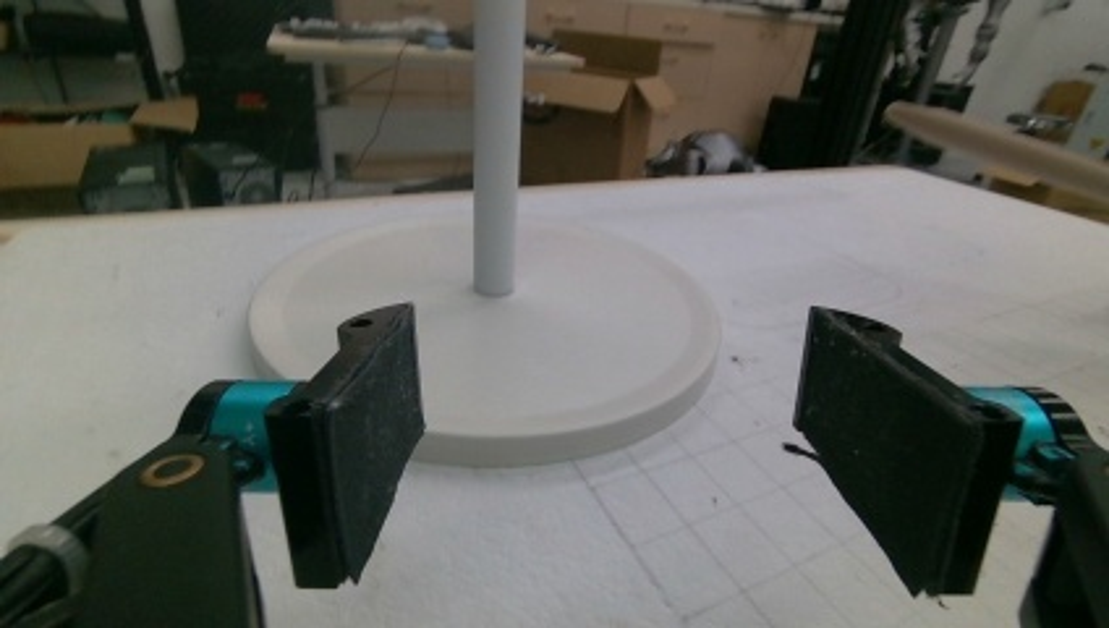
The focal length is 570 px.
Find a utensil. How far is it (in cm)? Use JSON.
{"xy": [1008, 145], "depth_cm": 26.2}
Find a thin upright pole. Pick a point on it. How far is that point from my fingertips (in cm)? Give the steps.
Where the fingertips would meet: pixel (603, 351), depth ≈ 11.4 cm
Thin upright pole: pixel (498, 145), depth ≈ 23.2 cm
Ahead = object depth − fingertip depth = 23.2 − 11.4 = 11.8 cm
Right of the fingertips ≈ -3.3 cm
Down from the fingertips ≈ -7.6 cm
Total distance = √(ahead² + right² + down²) = √(11.8² + (-3.3)² + (-7.6)²) = 14.4 cm
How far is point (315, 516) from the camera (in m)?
0.068
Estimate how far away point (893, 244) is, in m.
0.411
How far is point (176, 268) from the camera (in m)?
0.292
